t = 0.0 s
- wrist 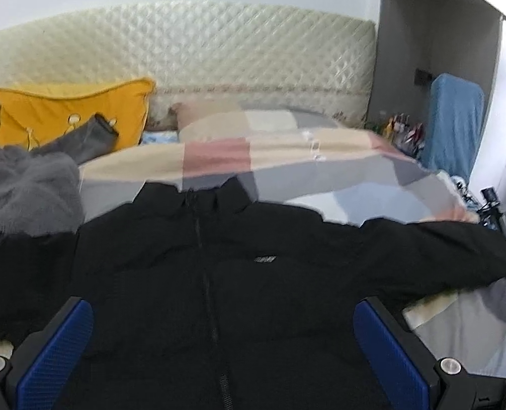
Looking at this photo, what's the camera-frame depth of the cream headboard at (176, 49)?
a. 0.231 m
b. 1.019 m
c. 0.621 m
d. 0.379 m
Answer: b
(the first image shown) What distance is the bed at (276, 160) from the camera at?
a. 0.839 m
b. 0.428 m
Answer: a
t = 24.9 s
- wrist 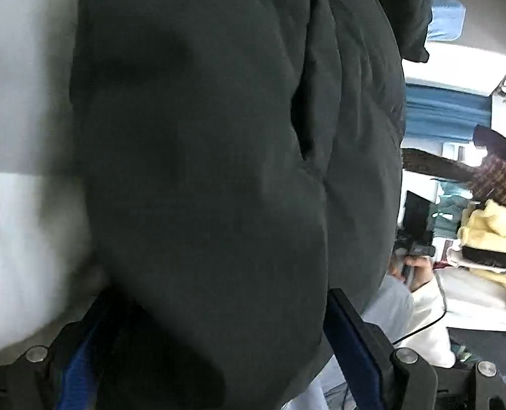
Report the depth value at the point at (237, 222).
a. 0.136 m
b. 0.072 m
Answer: b
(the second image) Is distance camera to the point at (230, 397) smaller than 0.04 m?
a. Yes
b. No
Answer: b
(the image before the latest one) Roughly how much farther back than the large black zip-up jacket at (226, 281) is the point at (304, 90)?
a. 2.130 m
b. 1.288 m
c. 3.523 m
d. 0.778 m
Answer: d
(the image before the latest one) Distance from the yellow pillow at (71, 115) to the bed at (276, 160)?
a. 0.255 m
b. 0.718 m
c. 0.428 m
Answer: b
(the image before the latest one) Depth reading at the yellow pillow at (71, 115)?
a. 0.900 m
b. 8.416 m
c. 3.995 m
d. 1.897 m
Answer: a
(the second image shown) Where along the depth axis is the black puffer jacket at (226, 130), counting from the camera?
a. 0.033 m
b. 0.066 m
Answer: b
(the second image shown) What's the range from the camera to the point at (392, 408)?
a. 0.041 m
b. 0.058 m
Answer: b
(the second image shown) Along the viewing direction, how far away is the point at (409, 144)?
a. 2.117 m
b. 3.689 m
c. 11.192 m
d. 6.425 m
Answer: a
